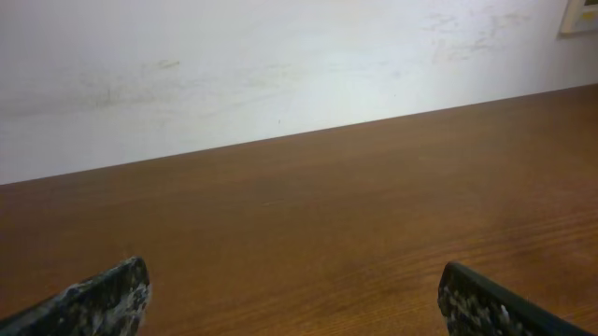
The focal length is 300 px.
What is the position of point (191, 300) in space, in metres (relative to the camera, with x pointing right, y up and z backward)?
(-0.108, -0.131, -0.300)

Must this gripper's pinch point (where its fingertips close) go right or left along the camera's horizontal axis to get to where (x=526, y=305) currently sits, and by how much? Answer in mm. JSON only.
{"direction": "right", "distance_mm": 51}

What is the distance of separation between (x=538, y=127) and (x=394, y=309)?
1.781 ft

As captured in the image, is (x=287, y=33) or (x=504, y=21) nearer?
(x=287, y=33)

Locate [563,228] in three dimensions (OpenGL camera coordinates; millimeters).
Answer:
(307, -69, -349)

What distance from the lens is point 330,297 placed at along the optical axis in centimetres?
29.2

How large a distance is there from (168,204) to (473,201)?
43.2 centimetres

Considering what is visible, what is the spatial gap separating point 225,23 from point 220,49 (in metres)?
0.043

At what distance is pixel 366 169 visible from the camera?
50.2cm

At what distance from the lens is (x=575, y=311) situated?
262 mm

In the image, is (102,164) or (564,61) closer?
(102,164)

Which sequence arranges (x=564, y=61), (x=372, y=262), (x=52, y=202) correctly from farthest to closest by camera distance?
(x=564, y=61)
(x=52, y=202)
(x=372, y=262)

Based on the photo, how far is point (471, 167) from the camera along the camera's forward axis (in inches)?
18.90

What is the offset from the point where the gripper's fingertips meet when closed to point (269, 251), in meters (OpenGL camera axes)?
(-0.034, -0.063, -0.257)

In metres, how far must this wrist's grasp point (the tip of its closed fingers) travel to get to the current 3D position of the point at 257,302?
0.223

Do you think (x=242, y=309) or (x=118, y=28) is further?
(x=118, y=28)

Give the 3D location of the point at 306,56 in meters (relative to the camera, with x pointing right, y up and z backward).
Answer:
(0.014, 0.217, -0.585)

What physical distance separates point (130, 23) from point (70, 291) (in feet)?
1.792

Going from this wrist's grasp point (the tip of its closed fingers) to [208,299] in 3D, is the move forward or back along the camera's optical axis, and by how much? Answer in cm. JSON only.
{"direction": "forward", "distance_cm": 20.5}

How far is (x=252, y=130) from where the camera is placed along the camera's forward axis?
624 mm

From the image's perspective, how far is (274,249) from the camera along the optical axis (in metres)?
0.355

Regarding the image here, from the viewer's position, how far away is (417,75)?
66.2 cm

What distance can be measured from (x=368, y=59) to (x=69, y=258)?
23.34 inches

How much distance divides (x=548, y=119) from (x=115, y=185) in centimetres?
84.9

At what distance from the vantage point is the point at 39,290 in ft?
1.062

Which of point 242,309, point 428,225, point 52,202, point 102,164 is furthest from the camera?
point 102,164

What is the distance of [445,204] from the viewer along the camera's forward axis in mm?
404
